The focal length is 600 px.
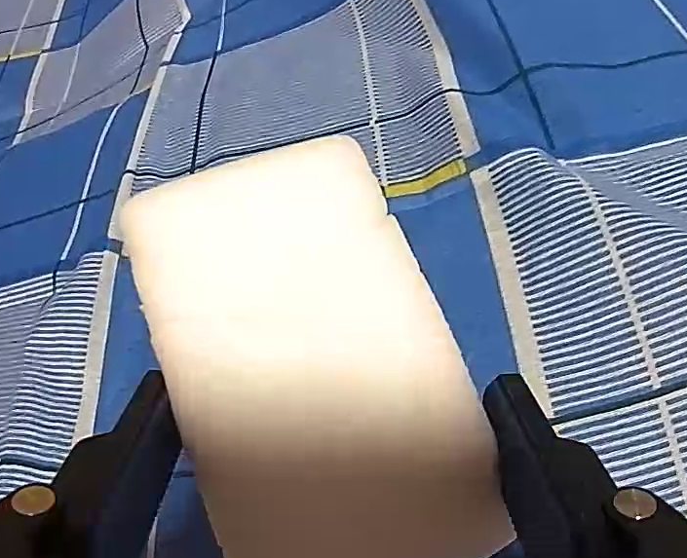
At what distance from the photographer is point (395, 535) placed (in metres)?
0.100

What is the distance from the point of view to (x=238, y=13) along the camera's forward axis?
372mm

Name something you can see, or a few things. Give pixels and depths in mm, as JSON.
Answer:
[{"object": "blue plaid bedspread", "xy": [678, 167], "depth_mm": 208}, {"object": "white foam block", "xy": [308, 362], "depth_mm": 113}]

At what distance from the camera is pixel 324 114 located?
28.8 centimetres

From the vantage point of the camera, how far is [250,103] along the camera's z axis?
12.23 inches

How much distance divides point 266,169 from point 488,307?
0.107 meters

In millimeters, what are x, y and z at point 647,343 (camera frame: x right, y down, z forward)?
(100, 23, 179)

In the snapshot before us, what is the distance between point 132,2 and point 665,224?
441 mm

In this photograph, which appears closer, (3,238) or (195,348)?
(195,348)

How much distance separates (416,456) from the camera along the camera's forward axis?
10.6 centimetres

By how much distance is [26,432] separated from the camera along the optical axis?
22.3 centimetres

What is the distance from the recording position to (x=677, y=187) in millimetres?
204

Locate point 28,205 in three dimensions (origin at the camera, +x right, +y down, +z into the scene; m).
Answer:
(-0.190, -0.041, 0.324)

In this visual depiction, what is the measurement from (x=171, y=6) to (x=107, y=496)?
422mm

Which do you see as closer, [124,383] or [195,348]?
[195,348]

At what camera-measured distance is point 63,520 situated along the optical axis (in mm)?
75

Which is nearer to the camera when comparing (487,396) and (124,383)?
(487,396)

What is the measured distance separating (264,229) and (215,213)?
1.1cm
